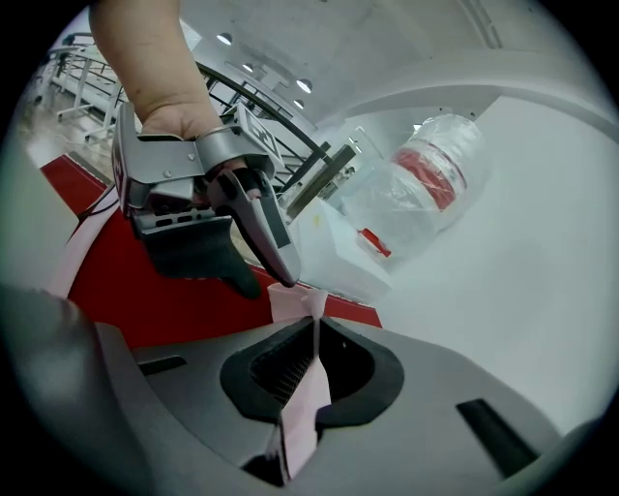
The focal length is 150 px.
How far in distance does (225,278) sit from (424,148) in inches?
17.49

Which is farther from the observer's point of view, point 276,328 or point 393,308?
point 393,308

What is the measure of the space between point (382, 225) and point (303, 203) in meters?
1.621

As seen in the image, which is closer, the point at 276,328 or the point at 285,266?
the point at 276,328

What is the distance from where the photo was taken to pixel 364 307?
1.250ft

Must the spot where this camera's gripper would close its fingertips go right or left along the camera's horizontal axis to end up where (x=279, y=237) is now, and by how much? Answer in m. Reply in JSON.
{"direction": "left", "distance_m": 0.022}

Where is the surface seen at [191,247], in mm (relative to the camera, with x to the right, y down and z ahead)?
(-103, 1, 98)

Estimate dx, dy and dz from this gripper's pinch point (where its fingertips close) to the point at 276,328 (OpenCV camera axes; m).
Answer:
(-0.019, 0.001, -0.020)

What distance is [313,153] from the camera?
1521mm

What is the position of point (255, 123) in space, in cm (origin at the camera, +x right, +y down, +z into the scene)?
(-6.1, -12.4, 11.6)

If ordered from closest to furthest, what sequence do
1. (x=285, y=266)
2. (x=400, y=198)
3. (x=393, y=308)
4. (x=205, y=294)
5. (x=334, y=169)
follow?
1. (x=285, y=266)
2. (x=205, y=294)
3. (x=400, y=198)
4. (x=393, y=308)
5. (x=334, y=169)

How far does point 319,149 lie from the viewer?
146.5 cm

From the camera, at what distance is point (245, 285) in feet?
0.465

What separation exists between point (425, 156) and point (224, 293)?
44.8cm

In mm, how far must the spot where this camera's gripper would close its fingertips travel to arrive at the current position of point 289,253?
51

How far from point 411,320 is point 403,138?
4.053m

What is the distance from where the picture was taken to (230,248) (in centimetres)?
12.9

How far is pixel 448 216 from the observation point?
0.292 metres

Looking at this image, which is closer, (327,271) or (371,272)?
(327,271)

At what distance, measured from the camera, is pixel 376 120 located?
2565 mm

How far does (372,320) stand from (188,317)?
1.347 ft

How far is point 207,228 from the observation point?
4.36 inches

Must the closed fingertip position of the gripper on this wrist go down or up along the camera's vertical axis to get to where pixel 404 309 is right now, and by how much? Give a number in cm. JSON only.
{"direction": "down", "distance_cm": 13.5}

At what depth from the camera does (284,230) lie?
4.61 inches

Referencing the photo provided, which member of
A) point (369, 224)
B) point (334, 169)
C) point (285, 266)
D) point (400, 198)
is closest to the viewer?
point (285, 266)

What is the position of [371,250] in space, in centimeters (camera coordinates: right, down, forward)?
(14.4, 1.1, 36.4)

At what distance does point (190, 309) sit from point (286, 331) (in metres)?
0.115
